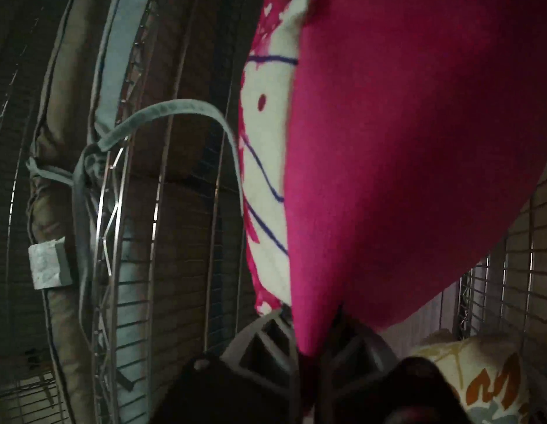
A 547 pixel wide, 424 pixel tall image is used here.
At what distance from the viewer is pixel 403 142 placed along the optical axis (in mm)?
79

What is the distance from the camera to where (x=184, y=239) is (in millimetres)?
335

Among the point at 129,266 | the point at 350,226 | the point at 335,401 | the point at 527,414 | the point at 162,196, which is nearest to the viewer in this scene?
the point at 335,401

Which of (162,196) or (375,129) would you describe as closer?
(375,129)

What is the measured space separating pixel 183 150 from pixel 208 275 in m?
0.158

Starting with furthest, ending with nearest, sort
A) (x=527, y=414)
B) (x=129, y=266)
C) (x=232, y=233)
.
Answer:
(x=232, y=233) → (x=129, y=266) → (x=527, y=414)

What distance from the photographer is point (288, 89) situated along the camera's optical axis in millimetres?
83

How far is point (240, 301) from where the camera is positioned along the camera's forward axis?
440 mm

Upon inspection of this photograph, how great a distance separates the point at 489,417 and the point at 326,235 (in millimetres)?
179

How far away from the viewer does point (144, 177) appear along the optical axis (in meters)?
0.281

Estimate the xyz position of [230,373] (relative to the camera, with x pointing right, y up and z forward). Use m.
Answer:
(-0.012, -0.042, 0.071)

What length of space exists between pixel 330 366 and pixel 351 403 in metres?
0.014

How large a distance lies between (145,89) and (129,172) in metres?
0.090

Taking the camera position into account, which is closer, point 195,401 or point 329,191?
point 195,401

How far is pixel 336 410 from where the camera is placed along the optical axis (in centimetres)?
5.8

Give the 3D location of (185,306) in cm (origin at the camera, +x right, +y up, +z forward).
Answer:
(-10.6, -11.0, 33.2)

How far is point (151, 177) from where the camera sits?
0.291m

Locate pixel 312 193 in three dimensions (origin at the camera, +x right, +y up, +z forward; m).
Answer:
(0.011, 0.006, 0.086)

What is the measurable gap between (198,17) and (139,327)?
35.4cm

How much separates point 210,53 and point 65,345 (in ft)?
1.320

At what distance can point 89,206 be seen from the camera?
23.5cm

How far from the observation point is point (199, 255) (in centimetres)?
35.9
